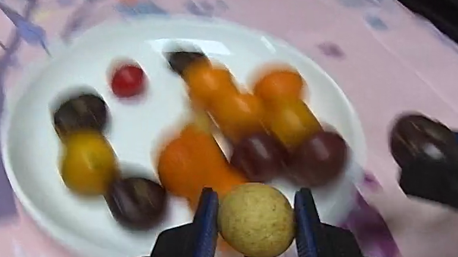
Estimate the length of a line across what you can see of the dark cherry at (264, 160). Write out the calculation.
Actual span ≈ 3.2 cm
Edges: (240, 140), (280, 173)
Apparent span = √((280 - 240)² + (173 - 140)²) = 52 px
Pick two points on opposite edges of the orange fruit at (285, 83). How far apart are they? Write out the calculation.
Actual span ≈ 4.0 cm
Edges: (253, 88), (303, 81)
Apparent span = √((303 - 253)² + (88 - 81)²) = 50 px
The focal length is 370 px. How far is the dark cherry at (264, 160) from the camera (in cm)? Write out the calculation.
Distance from the camera = focal length · actual span / apparent span = 370 · 3.2 / 52 = 22.8 cm
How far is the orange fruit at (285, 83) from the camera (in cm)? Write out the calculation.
Distance from the camera = focal length · actual span / apparent span = 370 · 4.0 / 50 = 29.6 cm
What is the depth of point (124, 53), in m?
0.31
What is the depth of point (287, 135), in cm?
24.1
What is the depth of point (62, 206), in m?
0.19
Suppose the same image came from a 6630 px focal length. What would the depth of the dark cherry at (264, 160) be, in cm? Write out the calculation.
Distance from the camera = focal length · actual span / apparent span = 6630 · 3.2 / 52 = 408.0 cm
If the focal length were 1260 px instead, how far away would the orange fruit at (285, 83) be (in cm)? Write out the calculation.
Distance from the camera = focal length · actual span / apparent span = 1260 · 4.0 / 50 = 100.8 cm
